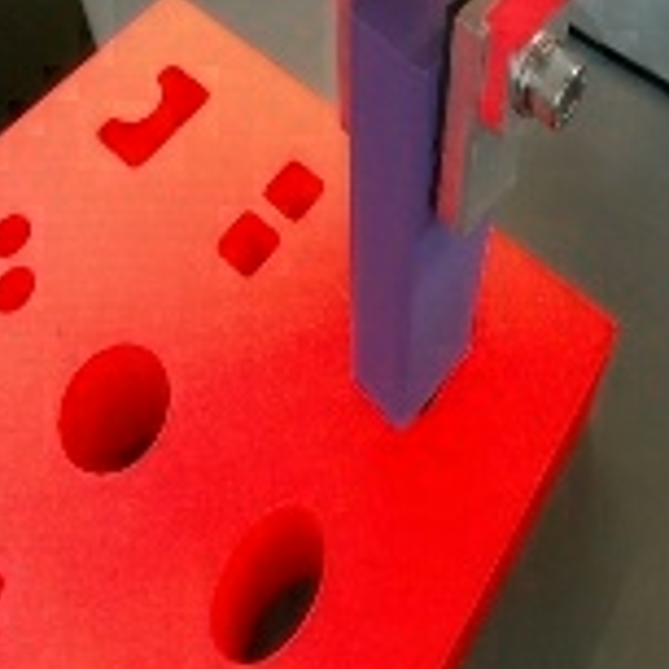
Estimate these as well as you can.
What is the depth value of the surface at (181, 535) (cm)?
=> The camera is 20.5 centimeters from the surface at (181, 535).
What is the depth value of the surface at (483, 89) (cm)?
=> The camera is 11.5 centimeters from the surface at (483, 89).
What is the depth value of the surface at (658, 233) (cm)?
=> The camera is 29.9 centimeters from the surface at (658, 233).
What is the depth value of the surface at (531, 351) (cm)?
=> The camera is 22.3 centimeters from the surface at (531, 351).
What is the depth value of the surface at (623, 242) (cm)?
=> The camera is 29.8 centimeters from the surface at (623, 242).
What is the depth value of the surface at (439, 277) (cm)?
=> The camera is 16.8 centimeters from the surface at (439, 277).
